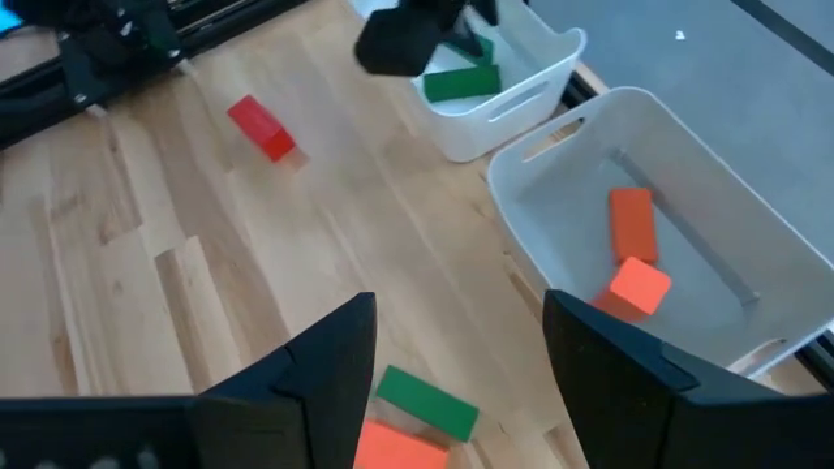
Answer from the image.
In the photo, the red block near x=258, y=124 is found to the left of the gripper.
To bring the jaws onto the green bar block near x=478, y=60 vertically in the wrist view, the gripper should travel 7.3 cm up.
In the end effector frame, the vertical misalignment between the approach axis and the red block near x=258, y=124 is 1.5 cm up.
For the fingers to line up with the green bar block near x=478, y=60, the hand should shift 4.5 cm to the right.
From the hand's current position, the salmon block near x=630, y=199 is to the right.
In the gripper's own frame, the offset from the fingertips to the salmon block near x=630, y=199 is 15.6 cm to the right, 3.6 cm down and 23.4 cm forward.
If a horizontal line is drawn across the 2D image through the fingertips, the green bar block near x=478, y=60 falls above it.
